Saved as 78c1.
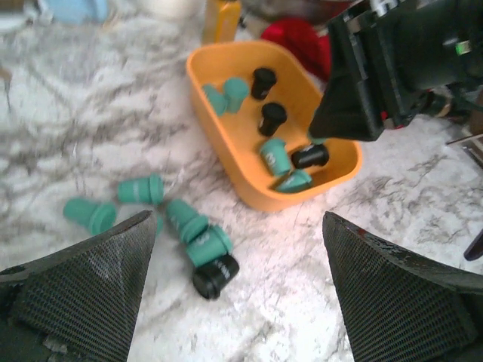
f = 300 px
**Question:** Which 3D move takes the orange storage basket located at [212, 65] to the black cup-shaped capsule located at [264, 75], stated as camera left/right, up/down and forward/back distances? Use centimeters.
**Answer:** right: 7.4, then down: 1.2, then forward: 0.5

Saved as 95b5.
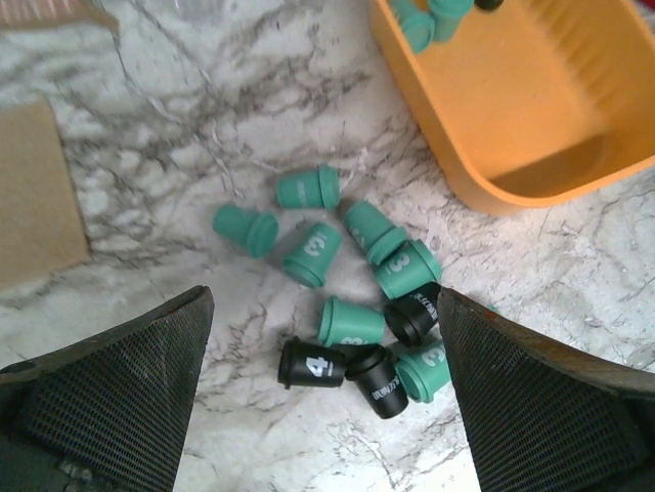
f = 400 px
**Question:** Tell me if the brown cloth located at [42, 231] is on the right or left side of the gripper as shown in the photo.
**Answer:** left

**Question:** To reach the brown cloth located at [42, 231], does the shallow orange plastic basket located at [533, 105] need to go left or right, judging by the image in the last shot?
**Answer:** left

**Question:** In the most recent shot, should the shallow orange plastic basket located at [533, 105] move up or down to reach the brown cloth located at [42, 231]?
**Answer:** down

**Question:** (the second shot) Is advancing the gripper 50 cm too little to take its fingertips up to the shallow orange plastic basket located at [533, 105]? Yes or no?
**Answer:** No

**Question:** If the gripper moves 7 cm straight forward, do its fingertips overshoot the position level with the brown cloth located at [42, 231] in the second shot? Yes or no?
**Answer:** No

